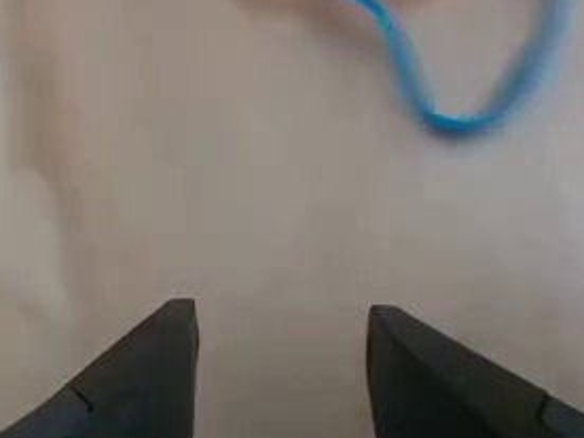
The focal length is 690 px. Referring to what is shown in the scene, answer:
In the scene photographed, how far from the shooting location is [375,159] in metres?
0.135

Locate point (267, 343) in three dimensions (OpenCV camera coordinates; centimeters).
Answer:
(-0.5, 2.4, 13.4)

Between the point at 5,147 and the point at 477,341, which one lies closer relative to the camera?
the point at 477,341

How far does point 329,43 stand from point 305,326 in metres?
0.057

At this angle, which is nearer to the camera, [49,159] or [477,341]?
[477,341]

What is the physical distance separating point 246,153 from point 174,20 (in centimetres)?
3.6

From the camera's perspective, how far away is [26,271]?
5.85 inches

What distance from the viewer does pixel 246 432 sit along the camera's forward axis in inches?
5.22

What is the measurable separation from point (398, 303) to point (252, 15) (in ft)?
0.221

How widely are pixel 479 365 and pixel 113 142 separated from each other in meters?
0.095

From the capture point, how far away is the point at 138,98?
5.88 inches

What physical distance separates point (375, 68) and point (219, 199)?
0.041 meters

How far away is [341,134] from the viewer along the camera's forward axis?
13.8 centimetres

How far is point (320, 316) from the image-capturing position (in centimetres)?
13.3

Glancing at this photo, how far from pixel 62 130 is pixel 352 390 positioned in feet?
0.279

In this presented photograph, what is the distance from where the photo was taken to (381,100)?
137 mm

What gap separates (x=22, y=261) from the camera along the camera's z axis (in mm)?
149

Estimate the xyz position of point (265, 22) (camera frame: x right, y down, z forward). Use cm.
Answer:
(-0.6, -4.2, 14.5)

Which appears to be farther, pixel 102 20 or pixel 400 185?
pixel 102 20

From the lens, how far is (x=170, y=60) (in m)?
0.149

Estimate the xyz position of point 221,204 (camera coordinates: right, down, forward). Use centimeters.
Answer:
(-1.5, -0.3, 14.1)
